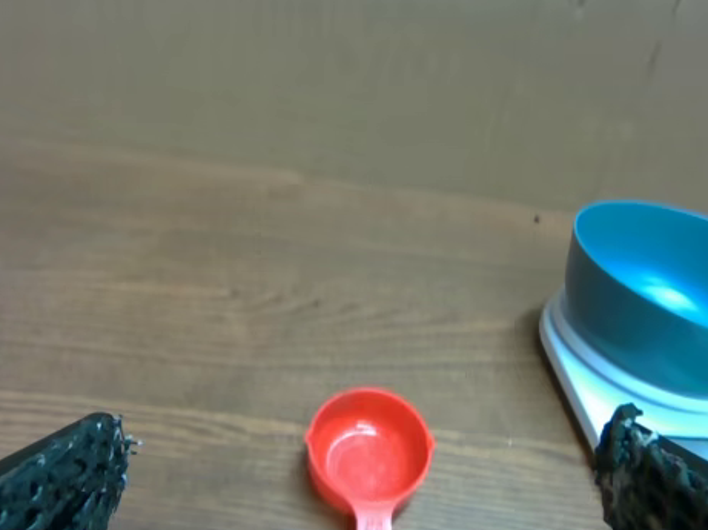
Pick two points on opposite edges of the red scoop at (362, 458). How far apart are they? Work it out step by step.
True size ≈ 6.7 cm
Edges: (337, 507), (396, 395)
Size in the image = √((396 − 337)² + (507 − 395)²) = 127 px
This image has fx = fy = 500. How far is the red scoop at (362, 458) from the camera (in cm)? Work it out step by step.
Distance = focal length × true size / size in the image = 500 × 6.7 / 127 = 26.4 cm
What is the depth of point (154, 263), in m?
0.409
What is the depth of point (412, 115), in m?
0.569
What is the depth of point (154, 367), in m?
0.316
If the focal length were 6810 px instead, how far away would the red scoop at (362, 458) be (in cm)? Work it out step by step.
Distance = focal length × true size / size in the image = 6810 × 6.7 / 127 = 359.3 cm
